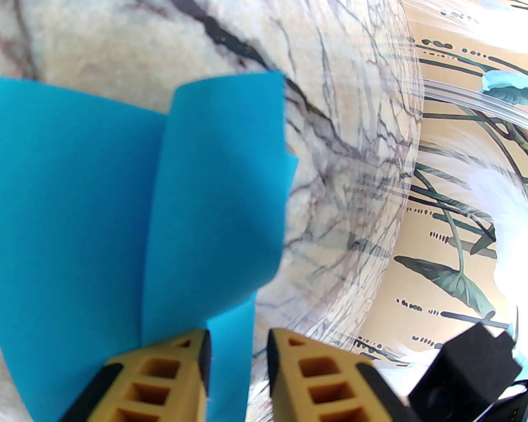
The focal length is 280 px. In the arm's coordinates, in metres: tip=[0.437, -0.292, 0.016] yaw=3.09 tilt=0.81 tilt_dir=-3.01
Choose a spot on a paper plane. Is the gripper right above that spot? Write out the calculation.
Paper plane: pixel (82, 206)
Where the gripper would land: (219, 326)
Gap right in the image ≈ -0.038 m
Gap up in the image ≈ 0.056 m
Image right, in the arm's axes = (cos(yaw), sin(yaw)) = (cos(3.09), sin(3.09)) = (-0.999, 0.052)
Image up, in the arm's axes = (-sin(yaw), cos(yaw)) = (-0.052, -0.999)
Move = gap right × image right + gap up × image up = -0.038 × (-0.999, 0.052) + 0.056 × (-0.052, -0.999) = (0.035, -0.058) m
New position = tip + move = (0.437, -0.292) + (0.035, -0.058) = (0.472, -0.350) m
Length of the move = √(0.035² + (-0.058)²) = 0.068 m
Lined up (within 0.02 m)? 0.068 ≥ 0.02, so no
